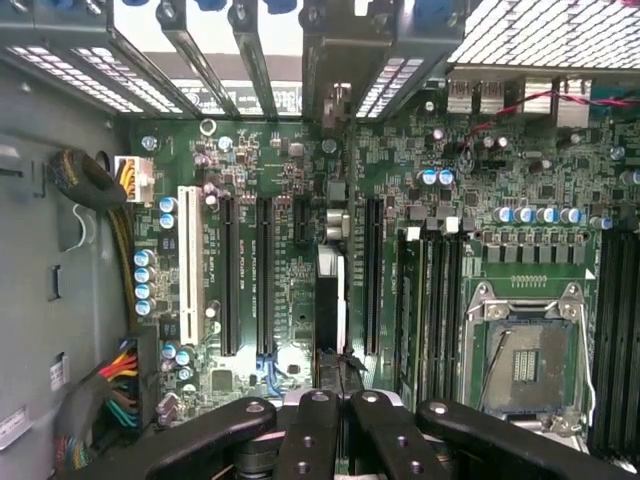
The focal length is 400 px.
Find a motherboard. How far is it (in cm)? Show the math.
Position in the image: (465, 235)
Edge pixels: (136, 262), (598, 272)
Span in the image = √((598 - 136)² + (272 - 262)²) = 462 px
Actual span ≈ 27.0 cm
Distance from the camera = focal length · actual span / span in the image = 400 · 27.0 / 462 = 23.4 cm
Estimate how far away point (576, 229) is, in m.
0.233
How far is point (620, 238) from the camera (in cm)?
22.8
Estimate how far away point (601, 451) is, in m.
0.241
